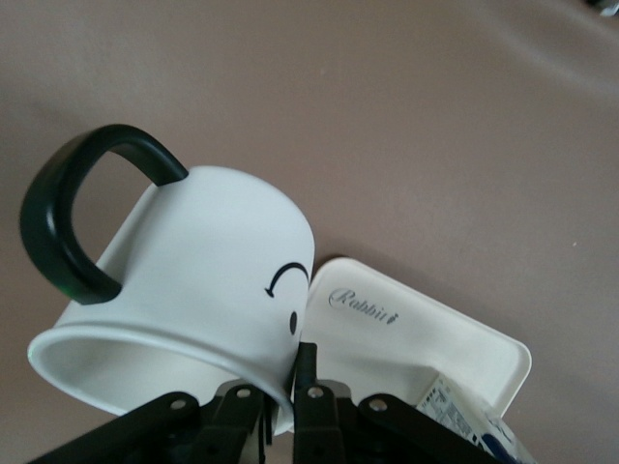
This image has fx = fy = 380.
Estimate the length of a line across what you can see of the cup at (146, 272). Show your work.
True span ≈ 9.9 cm
Edge pixels: (31, 258), (307, 293)
Span in the image = √((307 - 31)² + (293 - 258)²) = 278 px
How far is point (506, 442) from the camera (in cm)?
34.7
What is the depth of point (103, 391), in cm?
15.8
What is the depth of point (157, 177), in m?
0.145
